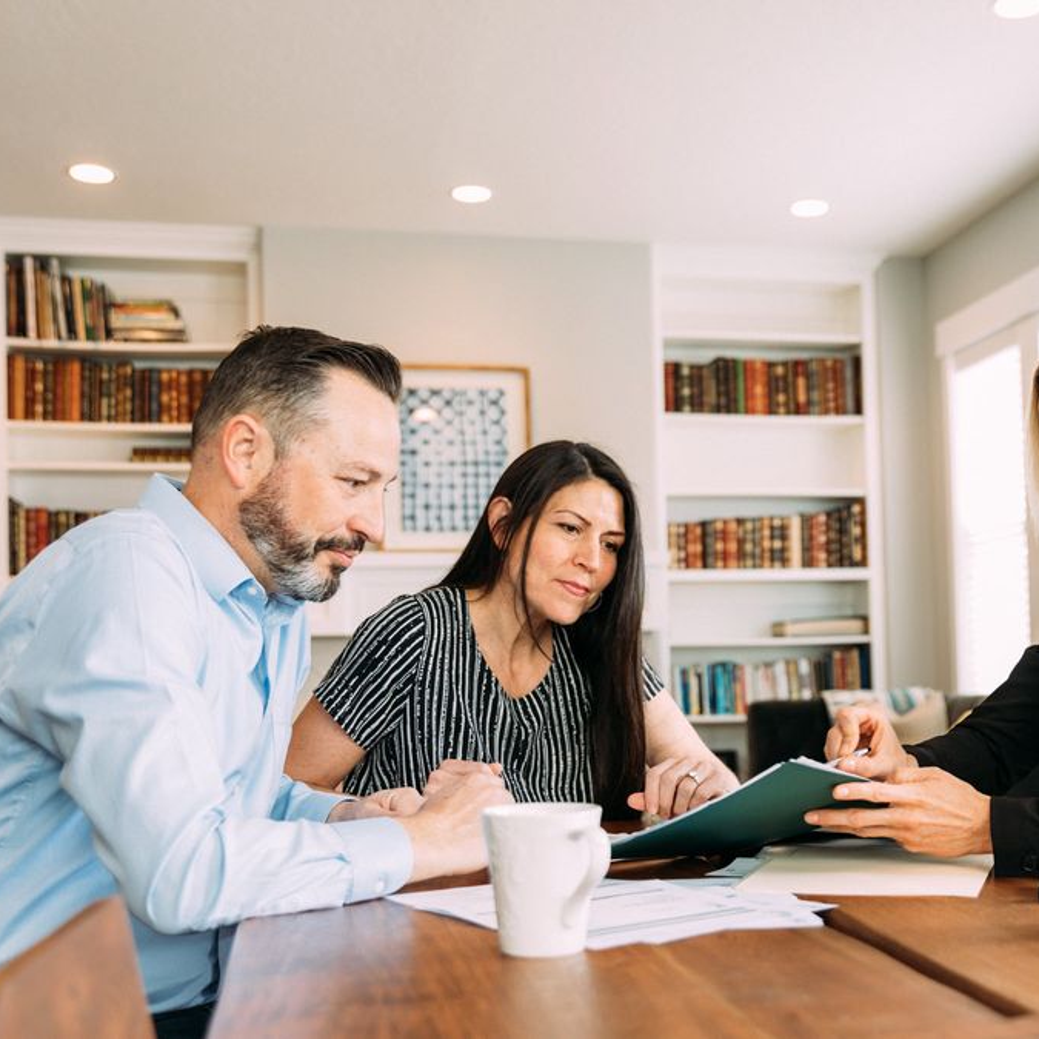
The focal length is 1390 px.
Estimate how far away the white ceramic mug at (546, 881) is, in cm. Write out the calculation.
Edges: (544, 803), (544, 959)
Real size ~ 10.7 cm
Size in pixels = 959 - 803 = 156 px
Distance from the camera = focal length * real size / size in pixels = 1390 * 10.7 / 156 = 95.3 cm
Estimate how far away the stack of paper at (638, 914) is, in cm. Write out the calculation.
Edges: (456, 920), (830, 906)
Real size ~ 30.2 cm
Size in pixels = sqrt((830 - 456)**2 + (920 - 906)**2) = 374 px
Distance from the camera = focal length * real size / size in pixels = 1390 * 30.2 / 374 = 112.2 cm
